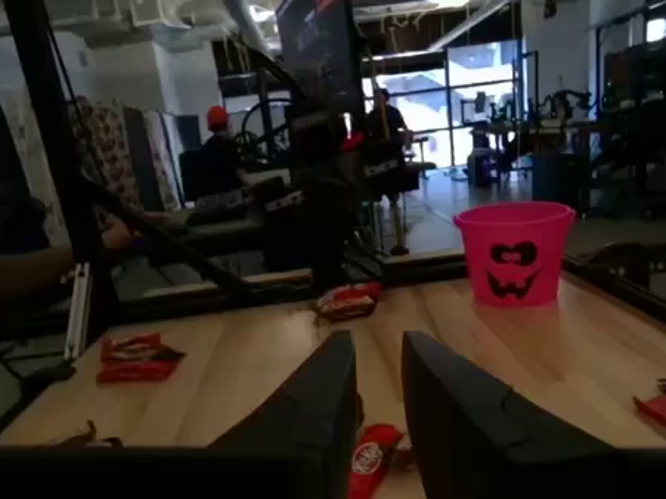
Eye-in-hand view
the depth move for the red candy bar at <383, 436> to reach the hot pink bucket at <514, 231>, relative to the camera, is farther
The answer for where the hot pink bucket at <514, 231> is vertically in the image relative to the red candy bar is up.
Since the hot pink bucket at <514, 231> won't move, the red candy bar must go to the right in the image to meet it.
